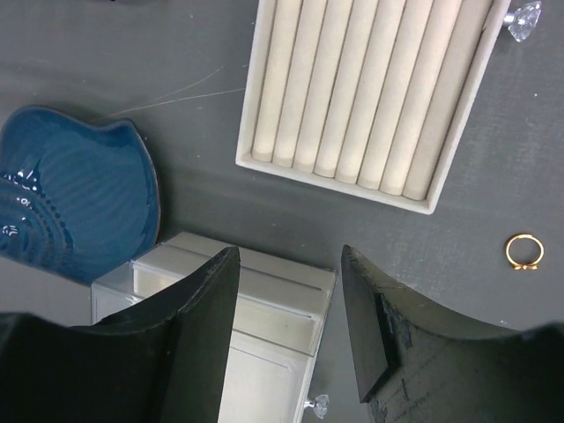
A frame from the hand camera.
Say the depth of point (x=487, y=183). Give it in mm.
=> 223 mm
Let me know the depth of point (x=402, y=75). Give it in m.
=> 0.207 m
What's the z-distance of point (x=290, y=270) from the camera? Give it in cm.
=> 25.6 cm
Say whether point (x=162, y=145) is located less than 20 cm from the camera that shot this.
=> no
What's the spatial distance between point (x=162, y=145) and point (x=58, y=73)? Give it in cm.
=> 11.3 cm
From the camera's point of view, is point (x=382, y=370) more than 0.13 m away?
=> no
